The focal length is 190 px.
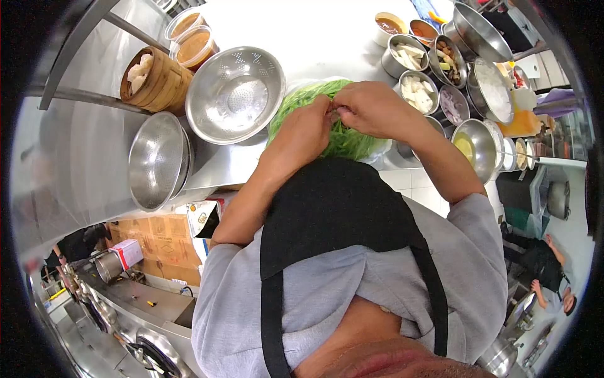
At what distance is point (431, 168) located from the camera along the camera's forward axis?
10.08 inches

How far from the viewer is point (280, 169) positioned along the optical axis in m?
0.257

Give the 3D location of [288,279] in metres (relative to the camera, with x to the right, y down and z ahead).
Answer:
(-0.018, 0.090, 0.183)

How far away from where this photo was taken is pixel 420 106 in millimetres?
386

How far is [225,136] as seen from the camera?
17.37 inches

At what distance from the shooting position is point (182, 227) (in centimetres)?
143.1

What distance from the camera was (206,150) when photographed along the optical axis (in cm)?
47.0

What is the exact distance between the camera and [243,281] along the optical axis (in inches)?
7.80

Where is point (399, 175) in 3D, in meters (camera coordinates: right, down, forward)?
(0.733, -0.123, 1.386)

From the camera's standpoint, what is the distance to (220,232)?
0.317 meters

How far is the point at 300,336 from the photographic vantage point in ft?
0.428
